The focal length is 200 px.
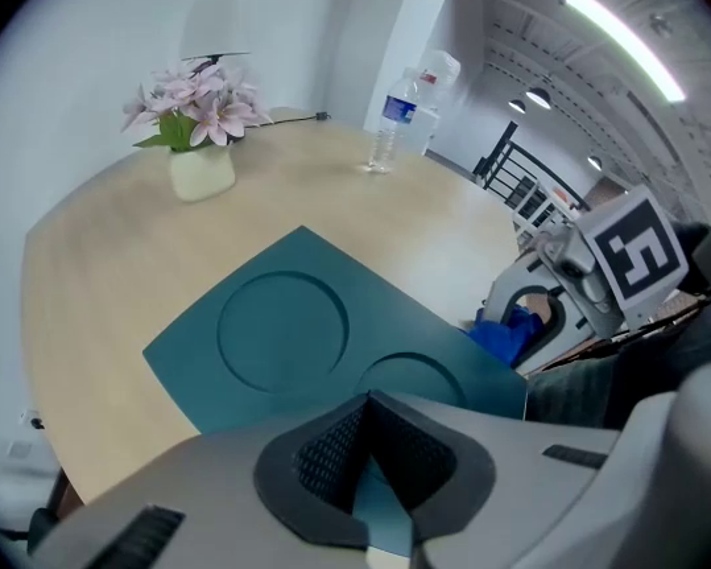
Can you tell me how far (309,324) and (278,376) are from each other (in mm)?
40

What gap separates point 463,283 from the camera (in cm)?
27.6

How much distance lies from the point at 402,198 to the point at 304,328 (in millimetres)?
351

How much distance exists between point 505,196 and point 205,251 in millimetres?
4680

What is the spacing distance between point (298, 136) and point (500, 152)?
4.229 metres

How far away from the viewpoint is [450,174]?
1.877 ft

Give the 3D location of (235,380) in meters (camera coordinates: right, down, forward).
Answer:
(-0.076, 0.060, 0.107)

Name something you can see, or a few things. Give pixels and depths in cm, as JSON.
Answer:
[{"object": "tray", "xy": [269, 337], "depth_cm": 11.3}]

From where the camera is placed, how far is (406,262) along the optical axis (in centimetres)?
27.2

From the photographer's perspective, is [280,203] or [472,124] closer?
[280,203]

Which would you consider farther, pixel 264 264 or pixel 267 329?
pixel 264 264

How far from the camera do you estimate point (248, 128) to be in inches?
18.31

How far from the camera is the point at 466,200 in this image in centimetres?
47.2

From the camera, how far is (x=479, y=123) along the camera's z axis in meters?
3.007

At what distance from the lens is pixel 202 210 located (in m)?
0.245

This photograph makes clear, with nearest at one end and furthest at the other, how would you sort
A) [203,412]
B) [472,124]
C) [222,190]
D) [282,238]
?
[203,412] < [282,238] < [222,190] < [472,124]

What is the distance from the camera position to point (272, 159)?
14.53 inches

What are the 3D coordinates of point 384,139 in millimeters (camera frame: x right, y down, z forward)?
(59, -312, 373)
